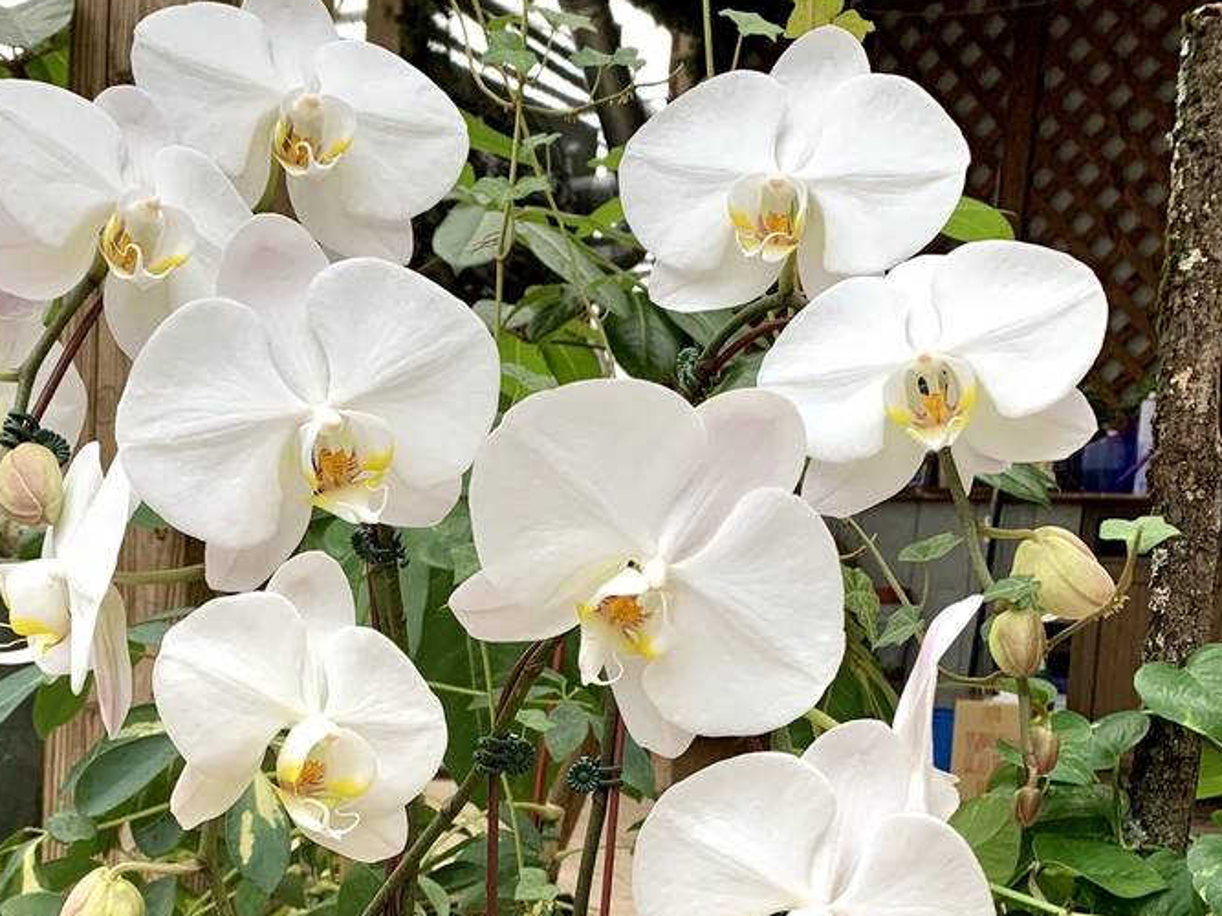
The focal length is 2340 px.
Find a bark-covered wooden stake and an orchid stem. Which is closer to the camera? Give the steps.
Bark-covered wooden stake: at (1189, 389), depth ≈ 85.4 cm
Orchid stem: at (966, 519), depth ≈ 63.7 cm
Compare the depths: 63.7 < 85.4
Closer to the camera: orchid stem
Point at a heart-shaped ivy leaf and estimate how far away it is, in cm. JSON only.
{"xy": [1202, 691], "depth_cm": 80.7}
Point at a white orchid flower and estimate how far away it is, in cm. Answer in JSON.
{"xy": [660, 556], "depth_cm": 58.7}
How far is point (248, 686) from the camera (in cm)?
60.7
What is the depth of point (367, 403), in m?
0.602
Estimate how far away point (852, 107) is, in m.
0.680
